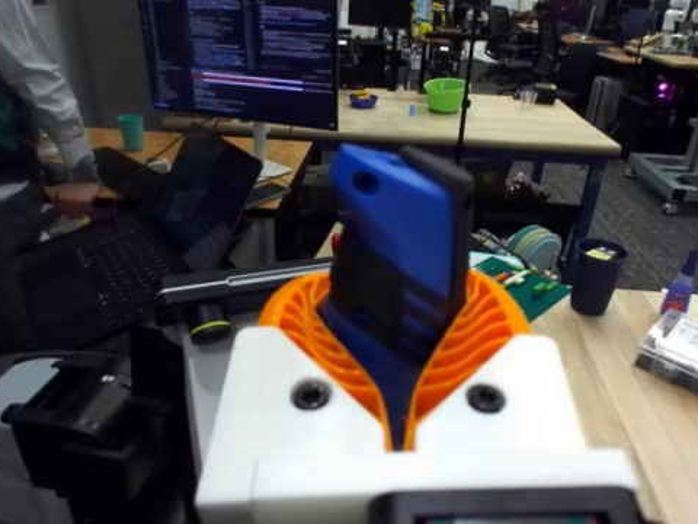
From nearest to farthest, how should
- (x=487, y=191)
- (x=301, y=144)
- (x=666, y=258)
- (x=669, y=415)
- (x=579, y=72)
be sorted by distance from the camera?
(x=669, y=415), (x=301, y=144), (x=487, y=191), (x=666, y=258), (x=579, y=72)

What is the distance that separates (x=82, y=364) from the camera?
0.344 meters

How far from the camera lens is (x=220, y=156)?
82.1cm

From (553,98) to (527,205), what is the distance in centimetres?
62.4

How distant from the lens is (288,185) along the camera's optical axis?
132.7 cm

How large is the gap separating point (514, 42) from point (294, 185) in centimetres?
377.3

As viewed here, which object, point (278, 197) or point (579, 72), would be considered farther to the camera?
point (579, 72)

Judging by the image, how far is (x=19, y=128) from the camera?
1.163m

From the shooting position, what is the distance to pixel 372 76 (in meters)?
3.395

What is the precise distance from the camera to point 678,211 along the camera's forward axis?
2.638m

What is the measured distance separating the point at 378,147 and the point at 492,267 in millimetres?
880

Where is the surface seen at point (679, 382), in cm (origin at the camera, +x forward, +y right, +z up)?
(65.4, 42.0, -15.3)

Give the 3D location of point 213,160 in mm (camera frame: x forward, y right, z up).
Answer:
(831, -208, 156)

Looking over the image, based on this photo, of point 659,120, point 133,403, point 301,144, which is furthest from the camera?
point 659,120

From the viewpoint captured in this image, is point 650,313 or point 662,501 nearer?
point 662,501

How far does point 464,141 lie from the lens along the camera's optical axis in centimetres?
168.3

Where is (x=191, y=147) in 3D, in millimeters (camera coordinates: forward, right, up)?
(891, -259, 188)

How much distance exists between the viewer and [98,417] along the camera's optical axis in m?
0.307

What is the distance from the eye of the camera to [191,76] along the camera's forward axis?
1357 mm

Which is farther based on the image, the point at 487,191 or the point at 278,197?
the point at 487,191

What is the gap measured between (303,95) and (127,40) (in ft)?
3.663

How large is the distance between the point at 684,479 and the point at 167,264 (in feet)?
2.328

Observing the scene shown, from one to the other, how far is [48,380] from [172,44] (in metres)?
1.212
